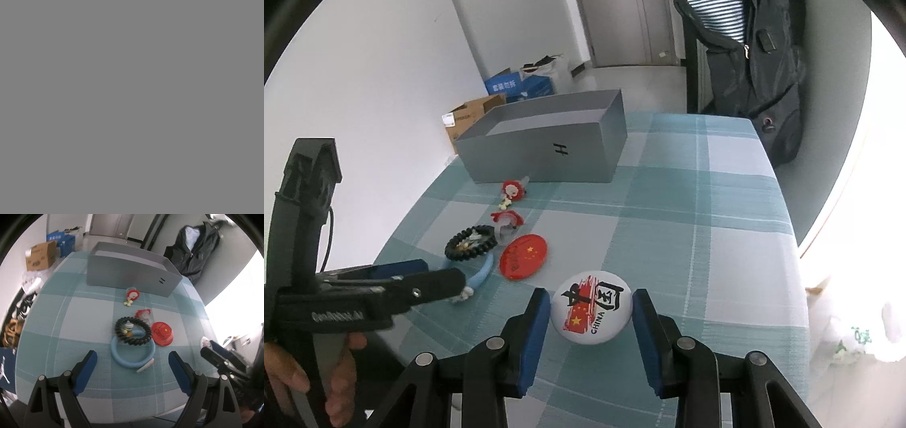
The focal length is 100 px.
<question>How far does the camera sit from pixel (117,403)? Roughly is fine. Write numbers in words.</question>
<answer>nine centimetres</answer>
<question>Pick the farther one: pixel (192,260) or pixel (144,314).</question>
<answer>pixel (192,260)</answer>
<question>What's the camera's distance to pixel (93,243)? Roughly is fine. Write numbers in words.</question>
<answer>one hundred sixteen centimetres</answer>
<question>Is pixel (58,305) out past 6 centimetres from the camera?</question>
<answer>yes</answer>
